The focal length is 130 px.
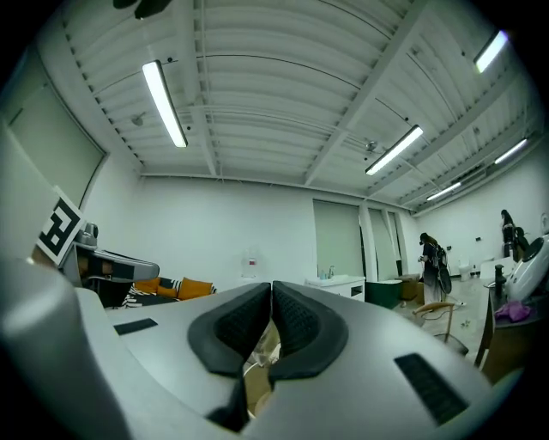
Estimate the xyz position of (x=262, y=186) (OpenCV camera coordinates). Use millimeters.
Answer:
(-226, -630, 2645)

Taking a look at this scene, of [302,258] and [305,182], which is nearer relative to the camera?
[302,258]

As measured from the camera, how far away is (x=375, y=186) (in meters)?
2.68

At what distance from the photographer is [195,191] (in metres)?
2.33

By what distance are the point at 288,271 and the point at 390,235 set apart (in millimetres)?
3240

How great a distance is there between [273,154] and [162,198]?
234.5cm

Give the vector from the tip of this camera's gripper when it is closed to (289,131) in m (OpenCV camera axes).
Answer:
(0.233, -1.265, 1.558)

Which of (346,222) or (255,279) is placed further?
(346,222)

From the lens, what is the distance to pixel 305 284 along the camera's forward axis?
2.12 meters

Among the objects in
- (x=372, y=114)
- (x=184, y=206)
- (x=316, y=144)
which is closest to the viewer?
(x=372, y=114)

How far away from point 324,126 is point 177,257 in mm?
3065

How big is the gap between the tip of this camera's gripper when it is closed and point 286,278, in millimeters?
2252

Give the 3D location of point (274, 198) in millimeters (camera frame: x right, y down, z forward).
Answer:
(23, -352, 2594)

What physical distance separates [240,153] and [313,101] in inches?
54.26

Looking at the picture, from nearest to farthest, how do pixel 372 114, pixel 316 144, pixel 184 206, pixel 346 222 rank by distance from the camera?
pixel 372 114 < pixel 316 144 < pixel 184 206 < pixel 346 222

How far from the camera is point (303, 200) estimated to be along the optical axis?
2715 millimetres

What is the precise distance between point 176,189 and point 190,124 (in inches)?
54.43

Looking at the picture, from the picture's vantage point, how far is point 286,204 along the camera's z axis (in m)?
2.60

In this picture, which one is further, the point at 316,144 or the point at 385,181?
the point at 385,181

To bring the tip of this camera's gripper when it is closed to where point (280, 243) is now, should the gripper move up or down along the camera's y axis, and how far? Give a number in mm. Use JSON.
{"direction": "down", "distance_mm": 437}

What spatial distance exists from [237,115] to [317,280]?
9.065ft

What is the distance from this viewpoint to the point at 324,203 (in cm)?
295.8

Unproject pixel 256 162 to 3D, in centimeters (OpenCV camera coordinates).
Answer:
(-33.0, -99.7, 230.2)

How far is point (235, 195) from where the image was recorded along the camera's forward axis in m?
2.46

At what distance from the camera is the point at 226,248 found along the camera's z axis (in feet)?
6.86

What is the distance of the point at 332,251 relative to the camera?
2573mm

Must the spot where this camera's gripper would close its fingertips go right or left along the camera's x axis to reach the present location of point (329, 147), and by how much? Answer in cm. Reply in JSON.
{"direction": "right", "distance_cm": 83.3}
